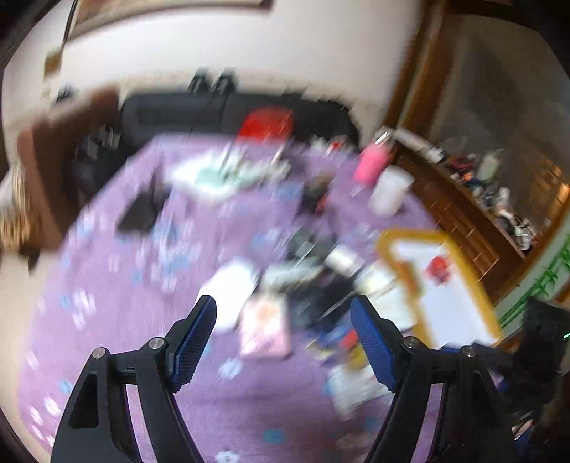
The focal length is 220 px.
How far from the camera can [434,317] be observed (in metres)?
0.323

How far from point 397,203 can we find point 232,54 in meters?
1.592

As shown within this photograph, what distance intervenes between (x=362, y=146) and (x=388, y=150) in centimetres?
147.2

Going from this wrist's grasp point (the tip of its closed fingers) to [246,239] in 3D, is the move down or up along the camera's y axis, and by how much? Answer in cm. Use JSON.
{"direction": "up", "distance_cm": 3.4}

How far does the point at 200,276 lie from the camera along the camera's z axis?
311 millimetres

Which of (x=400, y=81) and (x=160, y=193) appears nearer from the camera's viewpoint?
(x=160, y=193)

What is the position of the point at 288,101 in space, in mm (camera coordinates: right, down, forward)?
(33, -1014, 1378)

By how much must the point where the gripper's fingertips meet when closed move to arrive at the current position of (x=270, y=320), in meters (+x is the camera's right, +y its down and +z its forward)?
(-0.016, 0.064, 0.125)

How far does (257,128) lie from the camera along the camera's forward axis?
1.184 m

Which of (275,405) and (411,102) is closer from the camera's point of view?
(275,405)

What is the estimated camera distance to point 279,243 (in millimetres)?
390

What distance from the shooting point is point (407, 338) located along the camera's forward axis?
0.070 m

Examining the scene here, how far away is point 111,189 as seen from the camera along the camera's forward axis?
401 mm

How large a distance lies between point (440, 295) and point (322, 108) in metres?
1.556

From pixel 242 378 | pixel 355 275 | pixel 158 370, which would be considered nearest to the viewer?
pixel 158 370

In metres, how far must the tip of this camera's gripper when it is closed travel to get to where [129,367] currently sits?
0.095

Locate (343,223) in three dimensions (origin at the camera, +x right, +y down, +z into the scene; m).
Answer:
(0.135, -0.037, 0.477)

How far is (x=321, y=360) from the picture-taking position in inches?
9.84

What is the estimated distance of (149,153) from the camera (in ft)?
1.844

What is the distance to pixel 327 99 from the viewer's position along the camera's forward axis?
59.85 inches

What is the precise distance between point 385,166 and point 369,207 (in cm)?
16.6

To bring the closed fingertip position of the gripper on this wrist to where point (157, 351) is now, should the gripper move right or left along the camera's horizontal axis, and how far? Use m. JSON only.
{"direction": "left", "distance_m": 0.052}

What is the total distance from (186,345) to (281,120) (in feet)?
4.680

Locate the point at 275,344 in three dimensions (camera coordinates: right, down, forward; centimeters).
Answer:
(-1.0, 12.3, 23.4)

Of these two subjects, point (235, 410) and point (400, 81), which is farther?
point (400, 81)

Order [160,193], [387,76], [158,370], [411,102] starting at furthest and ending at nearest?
[387,76]
[411,102]
[160,193]
[158,370]

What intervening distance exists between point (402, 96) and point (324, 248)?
5.611ft
